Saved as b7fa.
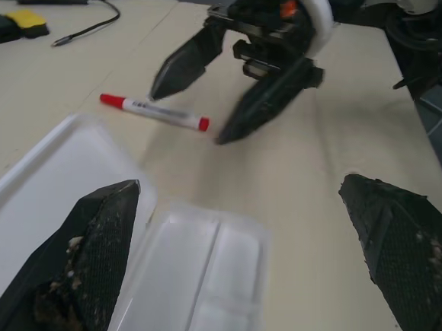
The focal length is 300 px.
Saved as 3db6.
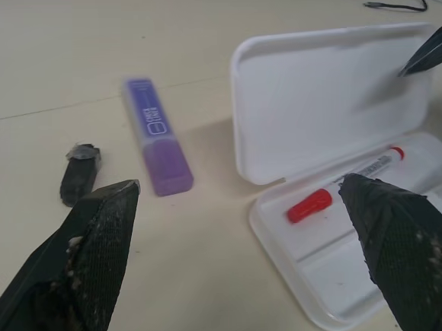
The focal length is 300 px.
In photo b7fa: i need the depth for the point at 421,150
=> It's roughly 32.6 cm from the lens.
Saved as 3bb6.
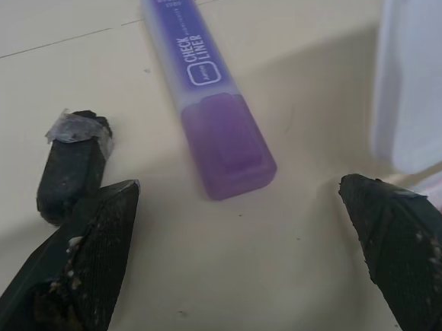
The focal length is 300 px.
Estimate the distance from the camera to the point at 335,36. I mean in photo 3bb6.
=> Looks like 16.4 cm.
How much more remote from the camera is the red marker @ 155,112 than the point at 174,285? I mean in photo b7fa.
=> It's 13.0 cm deeper.
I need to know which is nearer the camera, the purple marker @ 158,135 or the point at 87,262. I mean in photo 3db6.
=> Looks like the point at 87,262.
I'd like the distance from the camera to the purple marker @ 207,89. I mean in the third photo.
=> That's 11.7 cm.
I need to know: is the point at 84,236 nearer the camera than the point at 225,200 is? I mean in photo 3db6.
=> yes
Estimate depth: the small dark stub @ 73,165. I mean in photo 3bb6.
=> Depth: 10.2 cm.
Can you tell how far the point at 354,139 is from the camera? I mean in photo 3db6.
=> About 25.2 cm from the camera.
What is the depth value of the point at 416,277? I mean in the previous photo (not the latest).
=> Close to 6.7 cm.
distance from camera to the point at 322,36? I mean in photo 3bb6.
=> Roughly 16.4 cm from the viewpoint.
